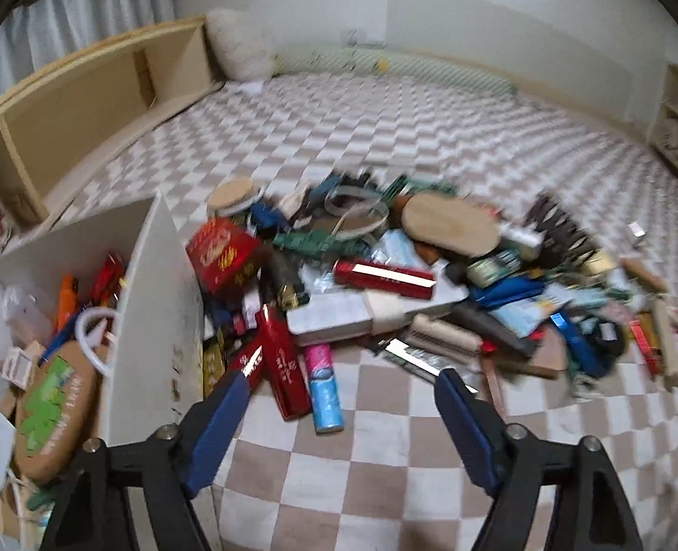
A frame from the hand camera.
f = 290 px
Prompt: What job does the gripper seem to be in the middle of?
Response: It seems to be sorting through a heap of small items, perhaps moving them to or from a box.

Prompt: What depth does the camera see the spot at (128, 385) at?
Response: 95 millimetres

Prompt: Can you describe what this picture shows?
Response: A pile of mixed small items lies on a brown and white checkered cloth, with a filled white box on the left and dark gripper jaws at the bottom.

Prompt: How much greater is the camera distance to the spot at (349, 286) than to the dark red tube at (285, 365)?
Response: 39 millimetres

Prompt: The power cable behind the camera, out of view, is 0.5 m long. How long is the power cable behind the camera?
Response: 0.5 m

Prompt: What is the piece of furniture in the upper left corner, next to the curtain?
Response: It is a light wooden shelf-like frame with open compartments along the edge of the bed.

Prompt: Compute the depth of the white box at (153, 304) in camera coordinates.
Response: 140 millimetres

